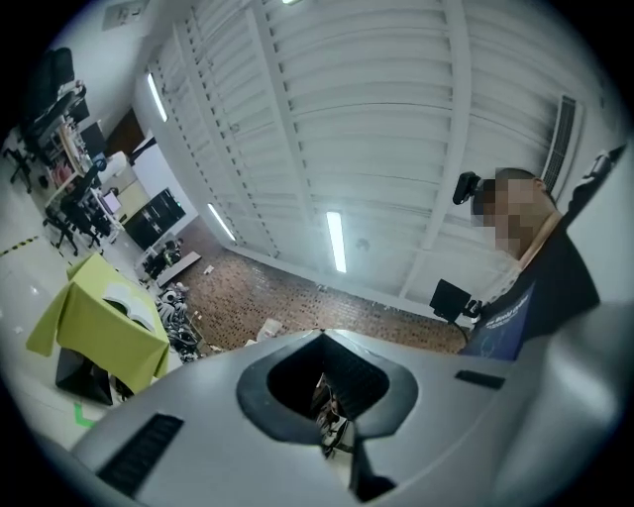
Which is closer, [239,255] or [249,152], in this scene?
[249,152]

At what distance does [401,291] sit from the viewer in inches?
101.84

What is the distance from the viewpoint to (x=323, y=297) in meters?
2.994

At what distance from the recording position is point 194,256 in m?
4.580

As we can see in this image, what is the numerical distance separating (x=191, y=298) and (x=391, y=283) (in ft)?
16.960

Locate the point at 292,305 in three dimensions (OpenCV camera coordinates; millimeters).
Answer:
(-598, 1019, 2975)

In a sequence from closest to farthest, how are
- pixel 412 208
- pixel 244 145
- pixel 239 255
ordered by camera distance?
pixel 412 208 < pixel 244 145 < pixel 239 255

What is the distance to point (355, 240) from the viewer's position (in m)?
2.446

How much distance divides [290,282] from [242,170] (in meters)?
2.521

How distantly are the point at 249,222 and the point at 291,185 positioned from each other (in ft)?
6.444

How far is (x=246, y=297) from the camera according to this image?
3271 millimetres

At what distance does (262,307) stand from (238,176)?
2725mm

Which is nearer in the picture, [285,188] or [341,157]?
[341,157]

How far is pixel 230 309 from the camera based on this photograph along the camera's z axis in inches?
121.78

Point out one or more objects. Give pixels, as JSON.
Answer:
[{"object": "book", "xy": [128, 294]}, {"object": "table", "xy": [93, 326]}]

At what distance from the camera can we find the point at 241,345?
8.265 ft

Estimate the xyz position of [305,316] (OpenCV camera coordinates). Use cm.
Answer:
(-31.5, 116.7, 277.7)

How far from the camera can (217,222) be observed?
4054mm
